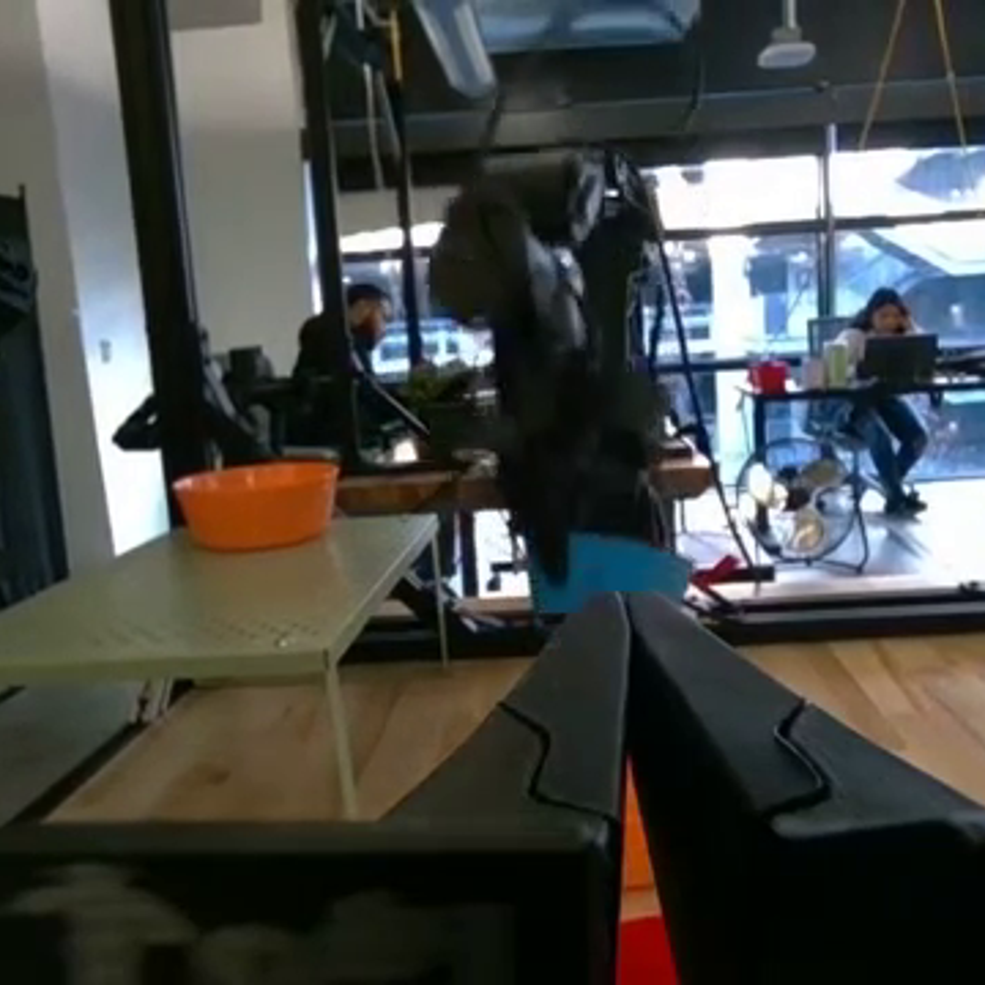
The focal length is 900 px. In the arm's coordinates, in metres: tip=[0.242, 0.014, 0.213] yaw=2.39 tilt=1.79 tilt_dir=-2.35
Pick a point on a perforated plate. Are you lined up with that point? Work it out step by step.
Perforated plate: pixel (192, 614)
Where the gripper would land if lowered vertically: below the image
Offset right in the image ≈ -0.213 m
Offset up in the image ≈ 0.355 m
Image right, in the arm's axes = (cos(yaw), sin(yaw)) = (cos(2.39), sin(2.39)) = (-0.731, 0.683)
Image up, in the arm's axes = (-sin(yaw), cos(yaw)) = (-0.683, -0.731)
Move = offset right · image right + offset up · image up = -0.213 · (-0.731, 0.683) + 0.355 · (-0.683, -0.731) = (-0.087, -0.405) m
Goal = tip + move = (0.242, 0.014) + (-0.087, -0.405) = (0.155, -0.391) m
Length of the move = √((-0.087)² + (-0.405)²) = 0.414 m
Lined up (within 0.02 m)? 0.414 ≥ 0.02, so no
